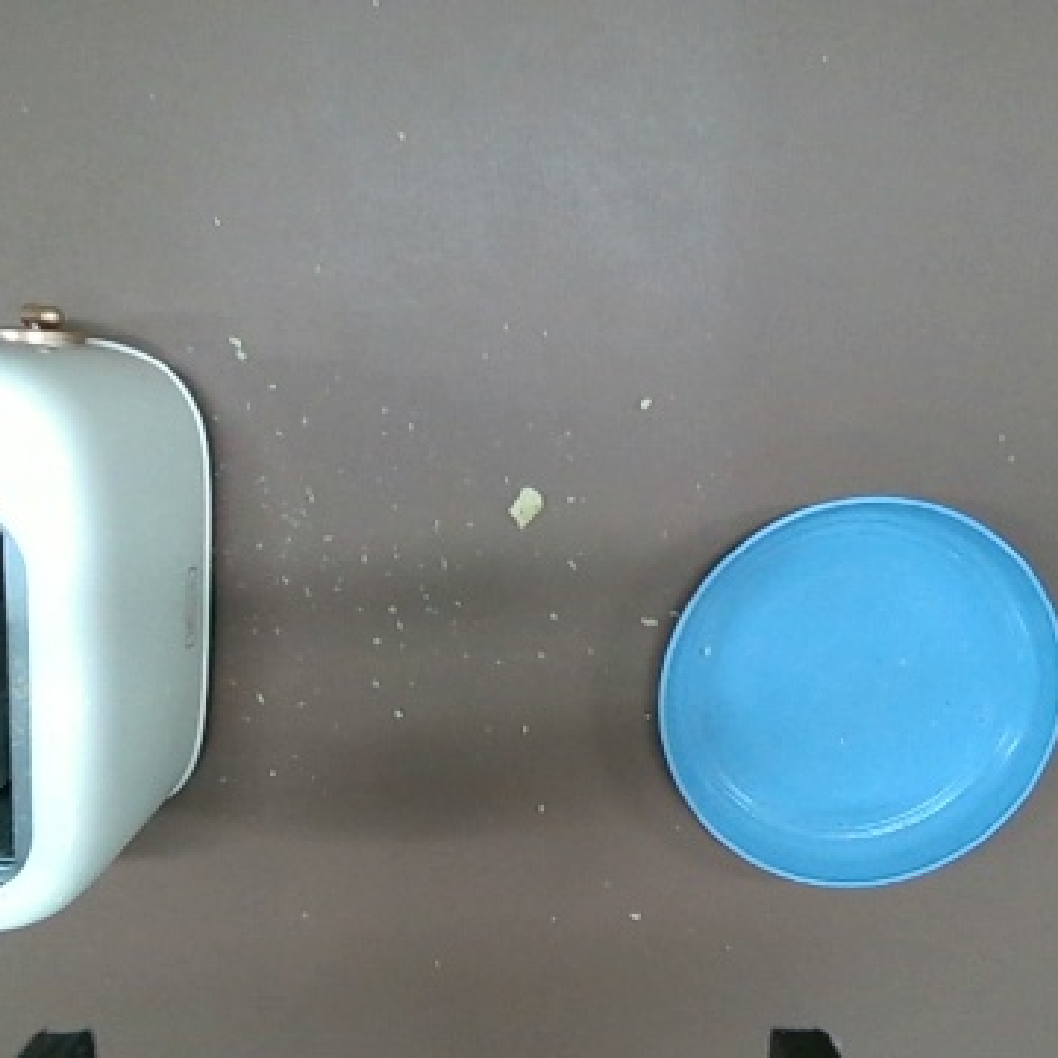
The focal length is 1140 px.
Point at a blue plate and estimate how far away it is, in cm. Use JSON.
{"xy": [862, 697], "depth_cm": 57.0}
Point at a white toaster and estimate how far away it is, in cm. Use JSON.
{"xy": [24, 465], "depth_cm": 39.3}
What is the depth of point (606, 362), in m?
0.54
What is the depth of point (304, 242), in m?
0.53
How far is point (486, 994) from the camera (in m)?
0.62
